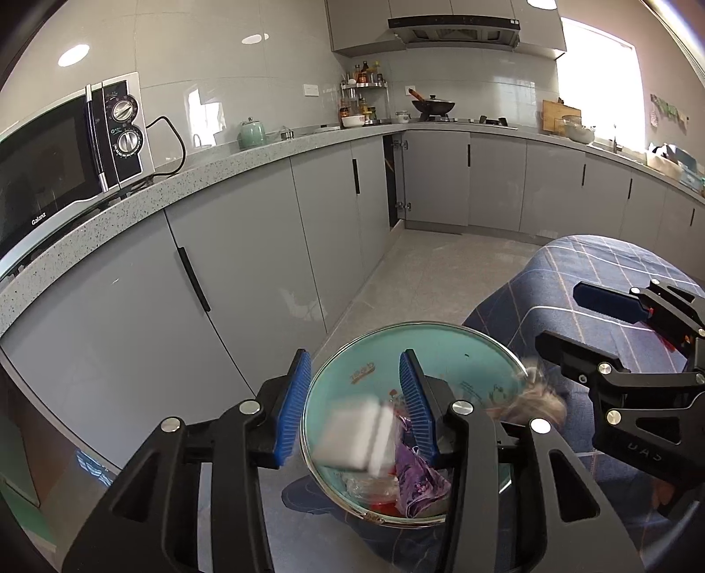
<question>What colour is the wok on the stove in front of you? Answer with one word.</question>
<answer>Black</answer>
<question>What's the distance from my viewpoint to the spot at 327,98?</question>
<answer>64.2 inches</answer>
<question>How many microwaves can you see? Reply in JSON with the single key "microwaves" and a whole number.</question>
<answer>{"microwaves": 1}</answer>
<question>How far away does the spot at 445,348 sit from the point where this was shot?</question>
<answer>11.9 inches</answer>
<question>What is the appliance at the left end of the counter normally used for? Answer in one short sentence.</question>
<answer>It is a microwave, normally used for heating food.</answer>
